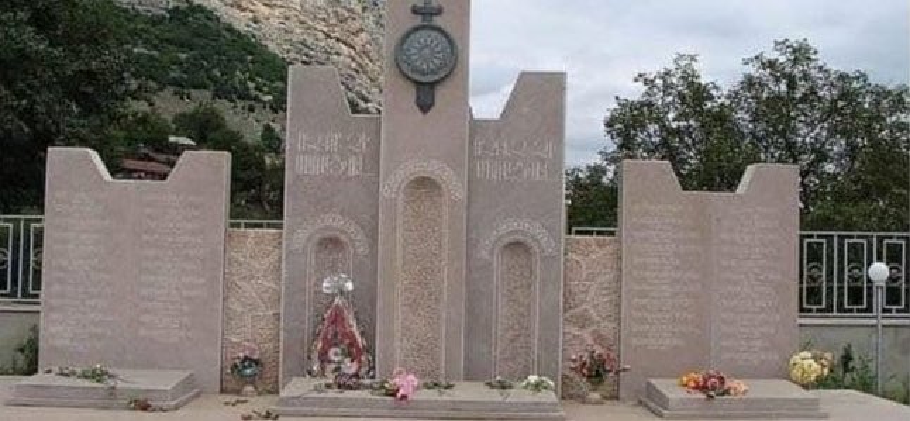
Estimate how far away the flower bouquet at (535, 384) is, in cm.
1040.6
